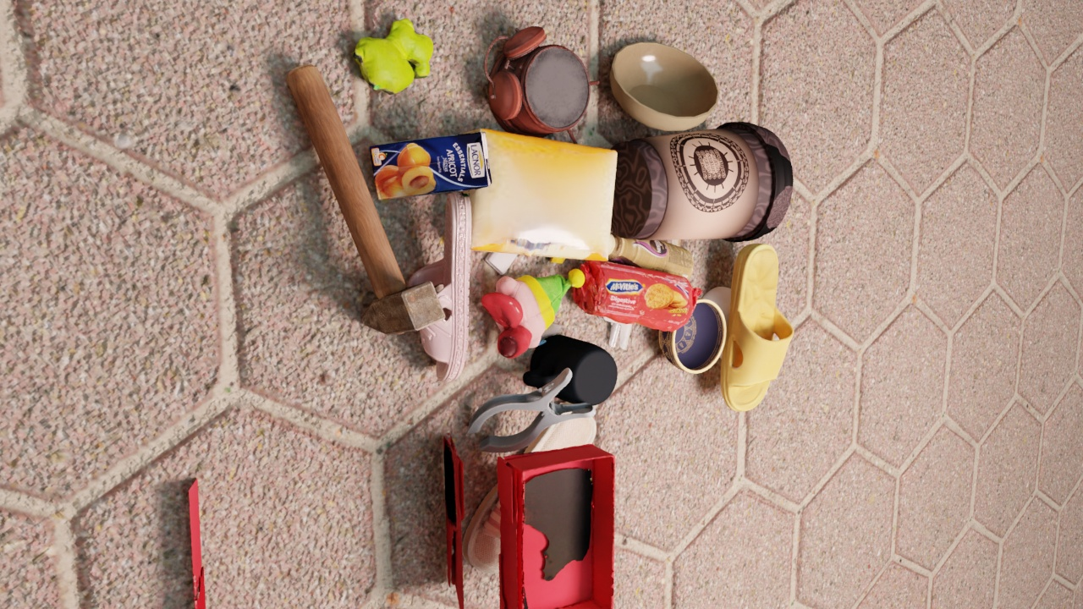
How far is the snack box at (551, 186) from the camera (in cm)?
96.9
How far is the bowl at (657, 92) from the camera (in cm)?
105.9
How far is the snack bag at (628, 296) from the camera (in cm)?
107.2
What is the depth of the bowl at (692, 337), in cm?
117.9
